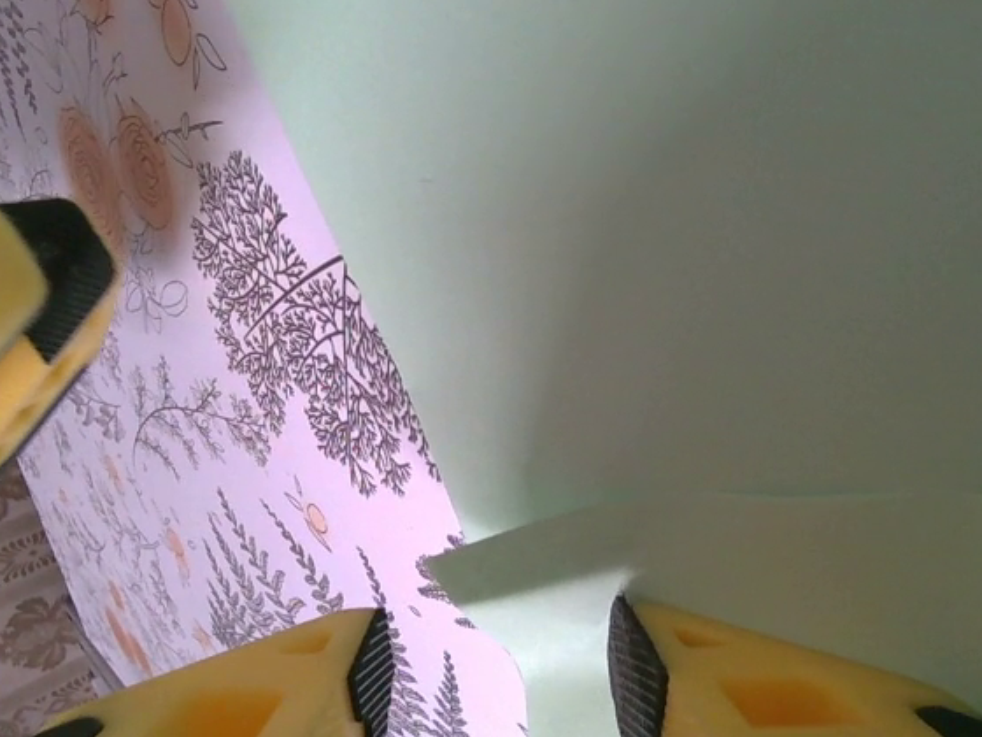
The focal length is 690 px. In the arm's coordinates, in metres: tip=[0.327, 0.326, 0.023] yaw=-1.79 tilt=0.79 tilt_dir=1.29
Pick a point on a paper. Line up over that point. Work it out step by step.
Paper: at (923, 586)
Going straight down, the gripper lands at: (548, 603)
Error right in the picture ≈ 0.043 m
Error up in the picture ≈ 0.026 m
Picture right, in the arm's axes = (cos(yaw), sin(yaw)) = (cos(-1.79), sin(-1.79)) = (-0.217, -0.976)
Picture up, in the arm's axes = (-sin(yaw), cos(yaw)) = (0.976, -0.217)
Move = error right × picture right + error up × picture up = 0.043 × (-0.217, -0.976) + 0.026 × (0.976, -0.217) = (0.016, -0.048) m
Target = tip + move = (0.327, 0.326) + (0.016, -0.048) = (0.343, 0.278) m
Length of the move = √(0.016² + (-0.048)²) = 0.051 m
Lined up before moving (within 0.02 m)? 0.051 ≥ 0.02, so no
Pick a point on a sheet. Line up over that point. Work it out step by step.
Sheet: at (234, 479)
Going straight down, the gripper lands at: (548, 603)
Error right in the picture ≈ -0.112 m
Error up in the picture ≈ -0.026 m, after correcting for the viewing angle (in raw pixels, the point is above the landing spot)
Picture right, in the arm's axes = (cos(yaw), sin(yaw)) = (cos(-1.79), sin(-1.79)) = (-0.217, -0.976)
Picture up, in the arm's axes = (-sin(yaw), cos(yaw)) = (0.976, -0.217)
Move = error right × picture right + error up × picture up = -0.112 × (-0.217, -0.976) + (-0.026) × (0.976, -0.217) = (-0.001, 0.115) m
Target = tip + move = (0.327, 0.326) + (-0.001, 0.115) = (0.326, 0.441) m
Length of the move = √((-0.001)² + 0.115²) = 0.115 m
Lined up before moving (within 0.02 m)? 0.115 ≥ 0.02, so no
